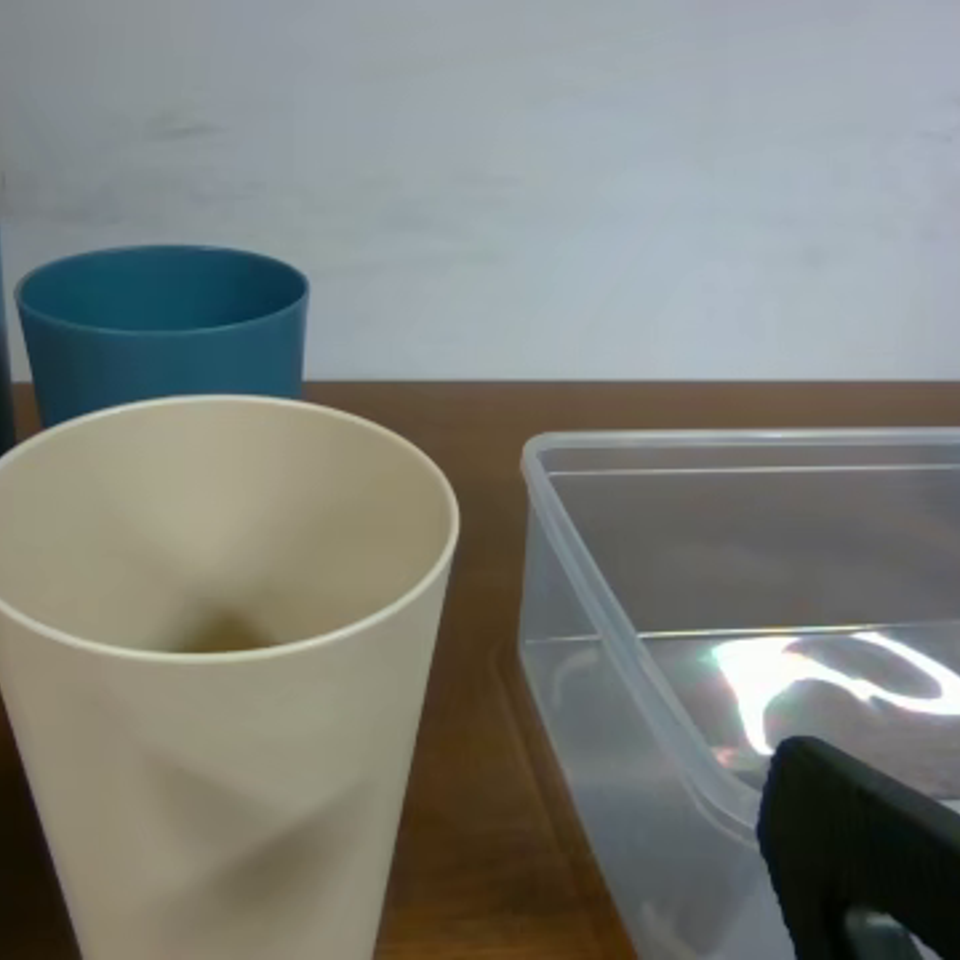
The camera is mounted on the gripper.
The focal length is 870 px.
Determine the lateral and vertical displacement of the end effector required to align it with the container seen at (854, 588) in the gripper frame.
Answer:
right: 22.3 centimeters / down: 14.1 centimeters
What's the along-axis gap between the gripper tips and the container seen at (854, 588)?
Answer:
25.6 centimeters
